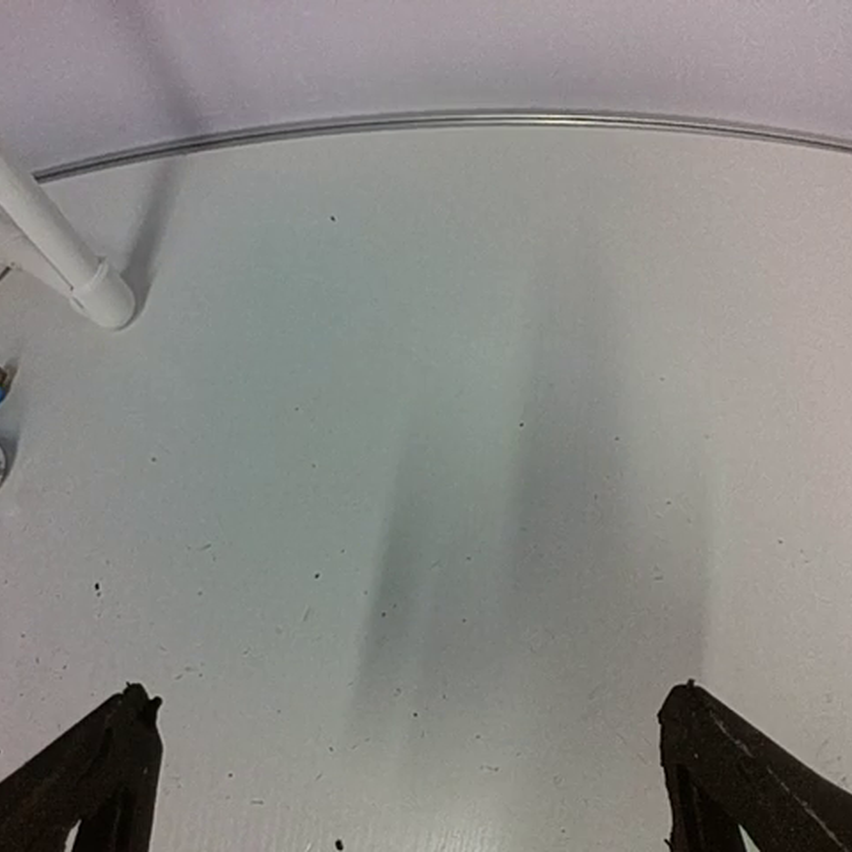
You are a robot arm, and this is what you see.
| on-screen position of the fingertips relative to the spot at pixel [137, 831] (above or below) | above |
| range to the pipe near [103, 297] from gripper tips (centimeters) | 35.4 |
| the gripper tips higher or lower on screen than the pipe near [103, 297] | lower |
